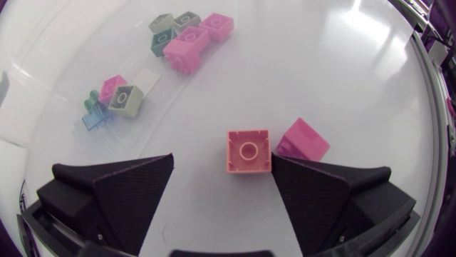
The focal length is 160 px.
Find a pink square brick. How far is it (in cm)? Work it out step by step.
Position in the image: (247, 142)
Opposite edges: (247, 131), (249, 173)
Span in the image = √((249 - 247)² + (173 - 131)²) = 42 px
Real span ≈ 3.1 cm
Depth = focal length · real span / span in the image = 160 · 3.1 / 42 = 11.8 cm
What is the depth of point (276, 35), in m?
0.186
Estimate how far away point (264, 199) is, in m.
0.114
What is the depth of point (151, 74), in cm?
19.3
